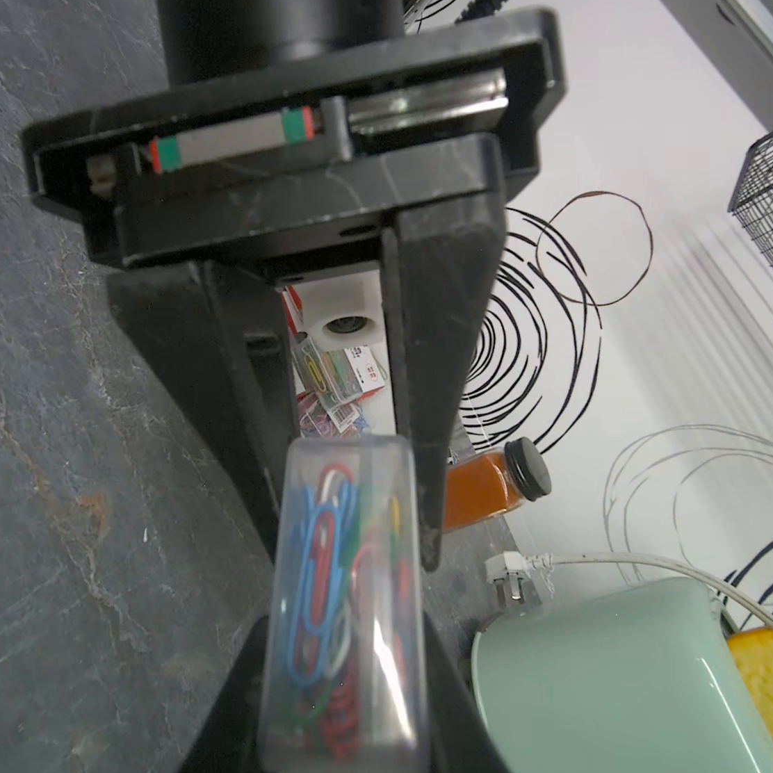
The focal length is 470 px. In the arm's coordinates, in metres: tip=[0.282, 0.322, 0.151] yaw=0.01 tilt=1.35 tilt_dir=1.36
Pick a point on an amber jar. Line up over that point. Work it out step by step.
Amber jar: pixel (504, 477)
Going straight down, the gripper lands at: (69, 728)
Error right in the image ≈ 0.219 m
Error up in the image ≈ 0.156 m
Image right, in the arm's axes = (cos(yaw), sin(yaw)) = (cos(0.01), sin(0.01)) = (1.000, 0.010)
Image up, in the arm's axes = (-sin(yaw), cos(yaw)) = (-0.010, 1.000)
Move = error right × image right + error up × image up = 0.219 × (1.000, 0.010) + 0.156 × (-0.010, 1.000) = (0.217, 0.158) m
Goal = tip + move = (0.282, 0.322) + (0.217, 0.158) = (0.499, 0.480) m
Distance to move = √(0.217² + 0.158²) = 0.268 m
Lined up to begin with (within 0.02 m)? 0.268 ≥ 0.02, so no
